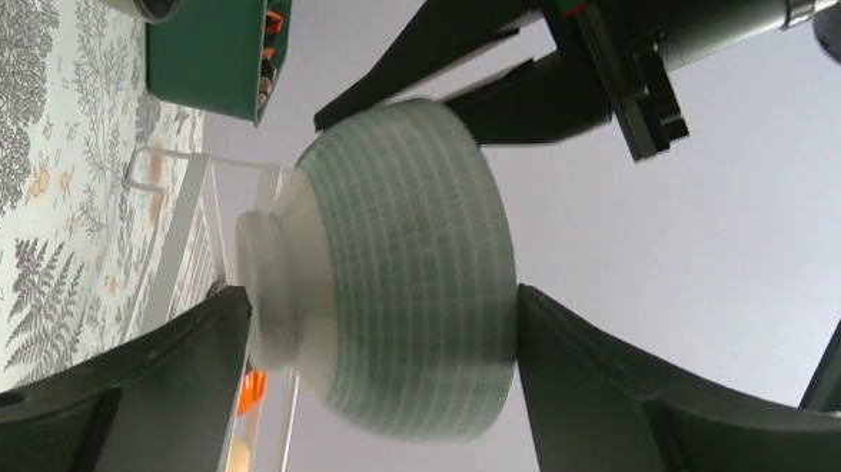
The approach-axis offset between the TCP and the green divided tray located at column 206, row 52 is 273 mm.
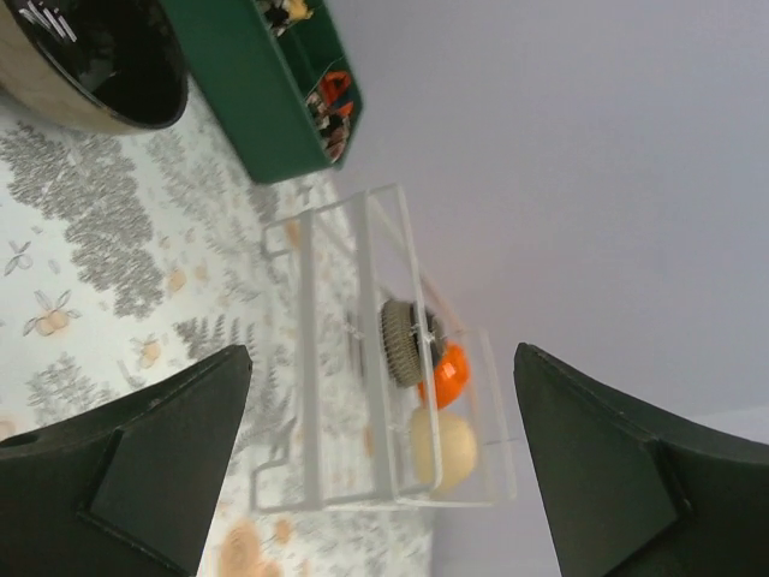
The approach-axis offset between the TCP and the green divided tray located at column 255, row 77 is 303 mm.
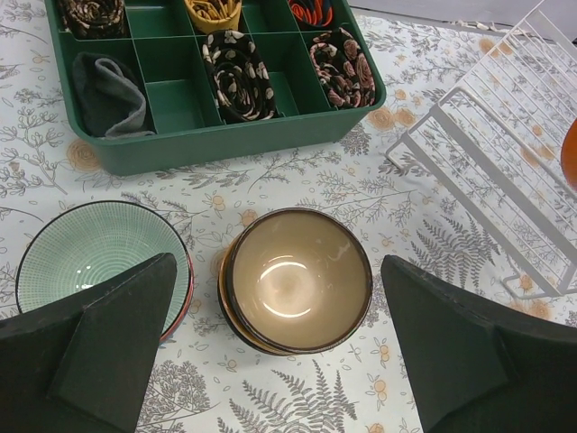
The approach-axis offset between the TCP and the green divided tray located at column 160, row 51 is 276 mm.
